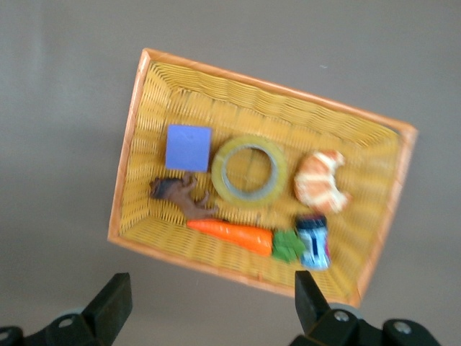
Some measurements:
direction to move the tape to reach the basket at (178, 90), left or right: left
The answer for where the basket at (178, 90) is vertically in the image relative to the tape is up.
